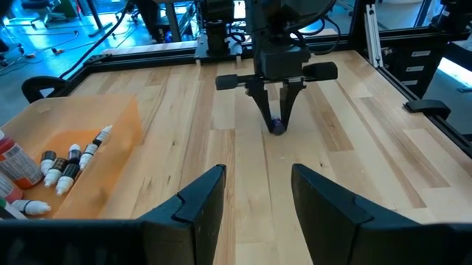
how far to the bottle seen at [18, 168] from the fingertips
Give it in millimetres. Roughly is fine.
377 mm

